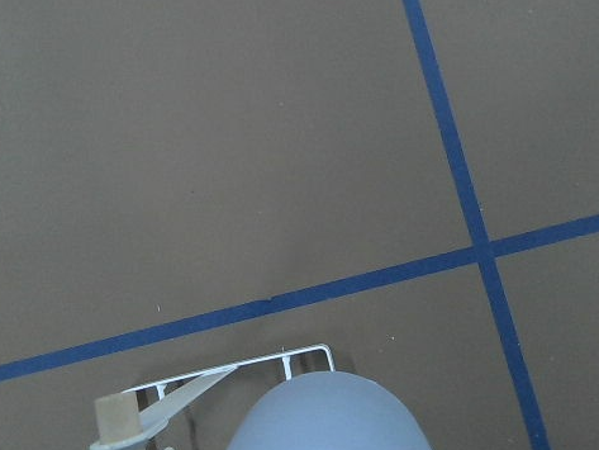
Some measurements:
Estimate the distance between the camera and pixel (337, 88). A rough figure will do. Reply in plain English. Along the camera's viewing axis, pixel (337, 88) is 375mm out.
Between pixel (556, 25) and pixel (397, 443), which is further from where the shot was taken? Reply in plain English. Of pixel (397, 443) and pixel (556, 25), the camera is farther from pixel (556, 25).
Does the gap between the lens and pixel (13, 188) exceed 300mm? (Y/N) Y
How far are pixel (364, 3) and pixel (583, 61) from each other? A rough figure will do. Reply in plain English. The direct distance between pixel (364, 3) and pixel (583, 61) works out to 139mm.
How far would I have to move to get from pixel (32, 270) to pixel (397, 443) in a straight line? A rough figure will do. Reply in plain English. The real-world distance between pixel (32, 270) and pixel (397, 443) is approximately 301mm.
